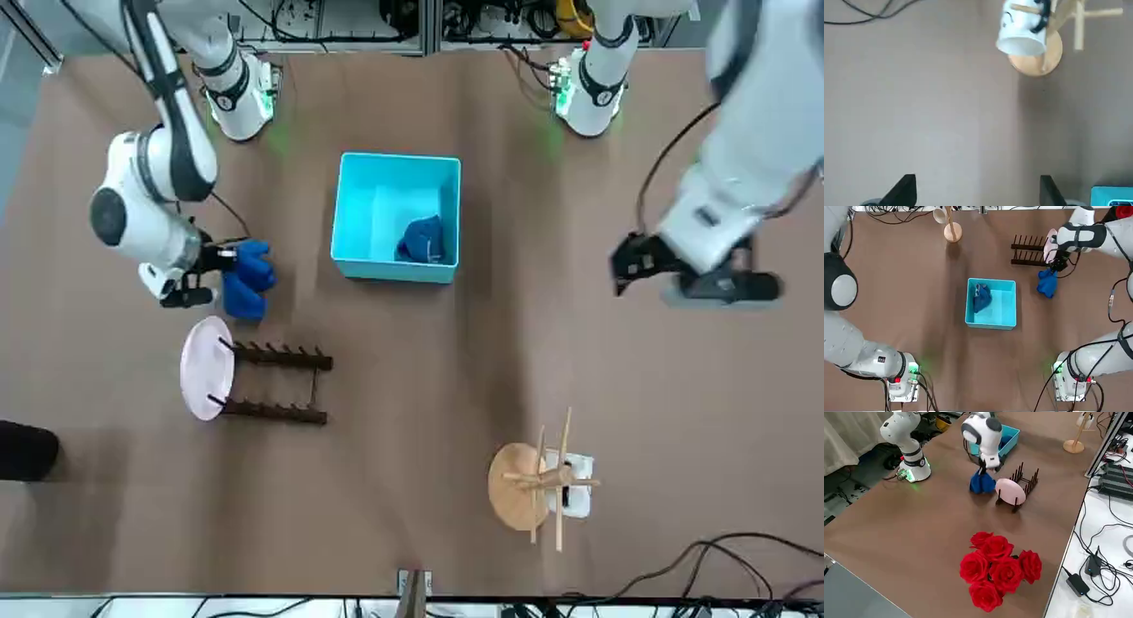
Relative to the gripper, where exactly is the mug at pixel (1023, 26): left/right, above/below, ahead/behind? Measure in centimetres.
Right 6.1 cm, then up 16.9 cm, then forward 23.5 cm

